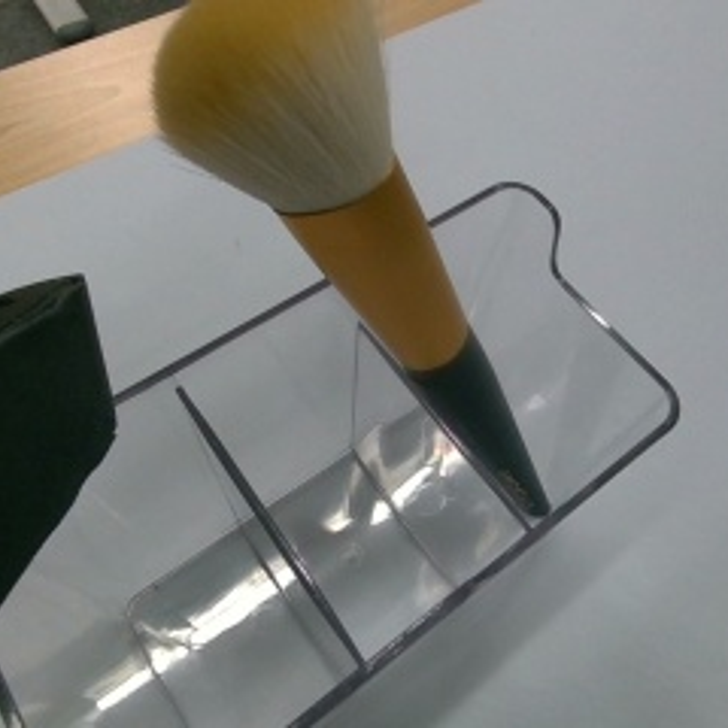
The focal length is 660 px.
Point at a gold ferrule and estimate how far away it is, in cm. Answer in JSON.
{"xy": [368, 241], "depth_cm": 10.4}
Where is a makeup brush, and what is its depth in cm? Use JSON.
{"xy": [271, 89], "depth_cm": 7.7}
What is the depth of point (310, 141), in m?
0.084
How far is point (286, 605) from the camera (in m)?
0.193
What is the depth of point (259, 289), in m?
0.245
